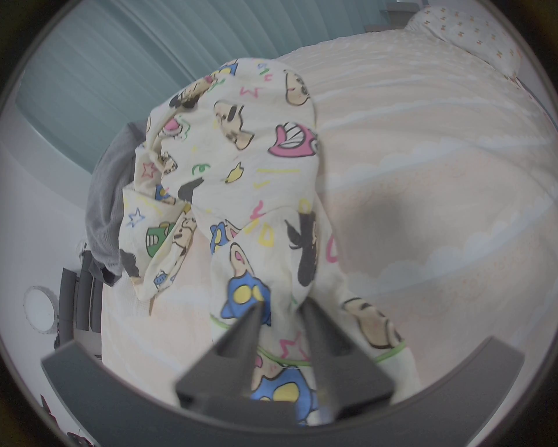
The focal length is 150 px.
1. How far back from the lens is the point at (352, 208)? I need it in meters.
0.092 meters
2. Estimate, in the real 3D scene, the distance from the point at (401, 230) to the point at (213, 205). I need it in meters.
0.122 meters
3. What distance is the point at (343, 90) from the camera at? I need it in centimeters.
15.1 centimeters
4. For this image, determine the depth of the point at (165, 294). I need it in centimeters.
13.6 centimeters
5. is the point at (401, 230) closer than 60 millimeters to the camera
no
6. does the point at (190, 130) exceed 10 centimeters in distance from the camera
yes
